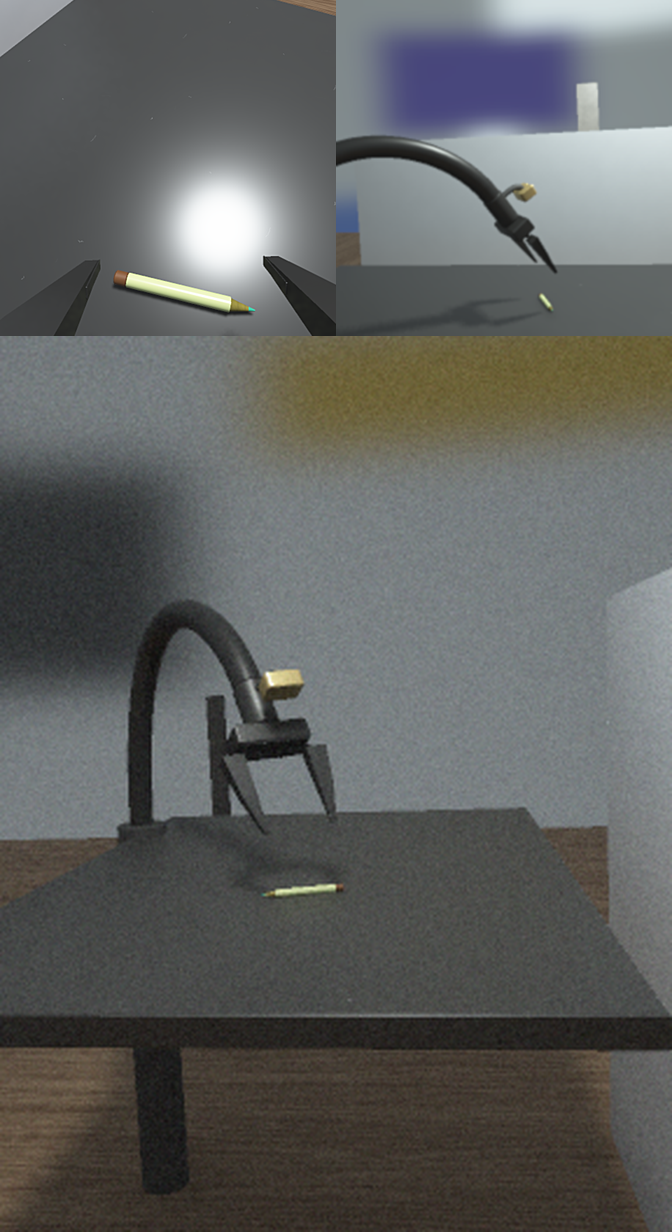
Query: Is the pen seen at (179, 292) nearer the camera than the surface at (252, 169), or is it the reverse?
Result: The pen seen at (179, 292).
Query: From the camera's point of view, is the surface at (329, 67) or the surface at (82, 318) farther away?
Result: The surface at (329, 67).
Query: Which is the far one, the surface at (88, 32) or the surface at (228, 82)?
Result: The surface at (88, 32).
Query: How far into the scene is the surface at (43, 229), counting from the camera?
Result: 26.5 centimetres.
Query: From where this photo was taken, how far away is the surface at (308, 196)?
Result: 27.2 centimetres.
